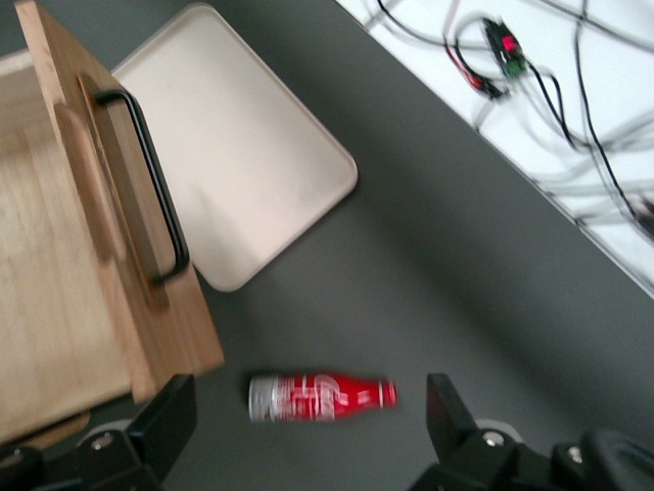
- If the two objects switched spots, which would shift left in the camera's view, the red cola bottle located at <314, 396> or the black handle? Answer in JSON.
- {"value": "the red cola bottle"}
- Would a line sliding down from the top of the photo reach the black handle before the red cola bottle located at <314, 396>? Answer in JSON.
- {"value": "yes"}
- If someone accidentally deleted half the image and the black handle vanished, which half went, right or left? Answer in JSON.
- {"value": "left"}
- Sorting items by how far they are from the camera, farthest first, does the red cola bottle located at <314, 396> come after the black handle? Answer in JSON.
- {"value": "no"}
